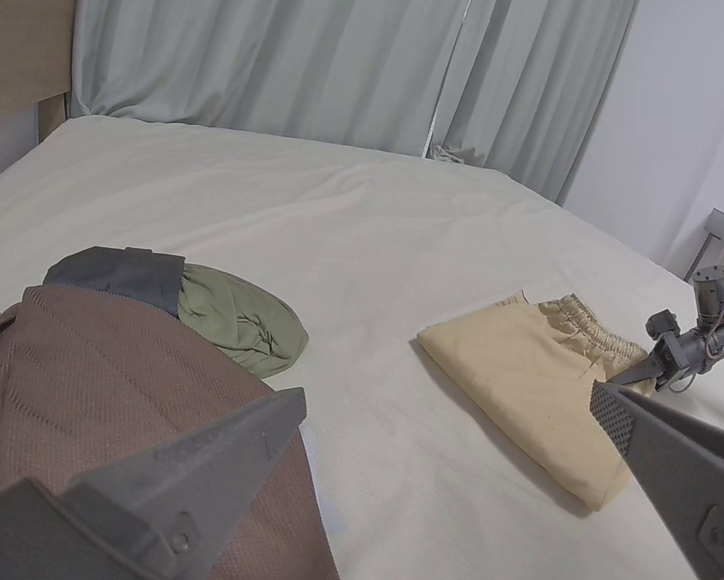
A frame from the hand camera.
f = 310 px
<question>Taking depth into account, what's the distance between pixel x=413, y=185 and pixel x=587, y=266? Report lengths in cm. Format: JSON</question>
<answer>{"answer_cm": 55.0}</answer>
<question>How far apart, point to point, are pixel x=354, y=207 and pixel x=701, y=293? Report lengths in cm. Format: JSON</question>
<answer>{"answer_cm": 61.9}</answer>
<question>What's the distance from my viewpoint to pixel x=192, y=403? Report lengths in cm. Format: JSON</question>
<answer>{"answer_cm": 20.3}</answer>
